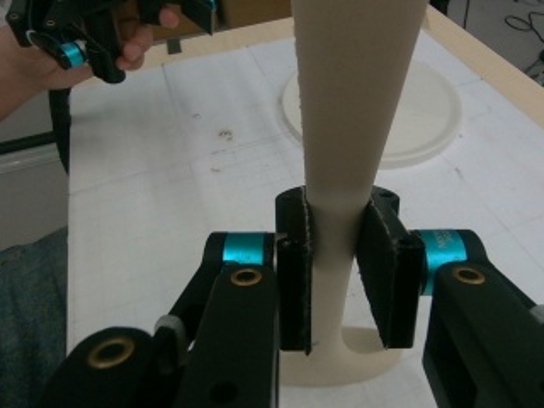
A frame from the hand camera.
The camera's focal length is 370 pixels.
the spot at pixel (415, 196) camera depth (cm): 35.0
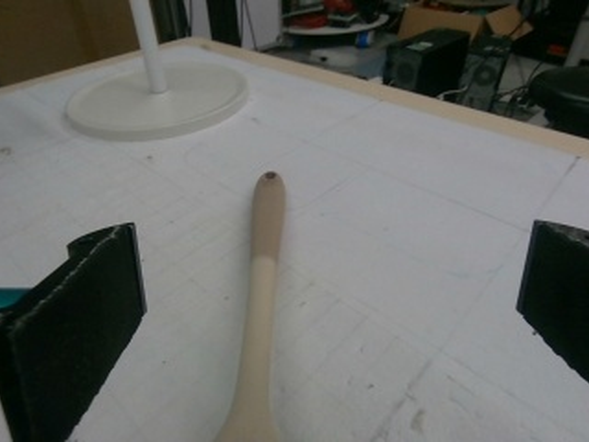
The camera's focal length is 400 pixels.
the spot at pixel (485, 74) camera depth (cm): 161.1
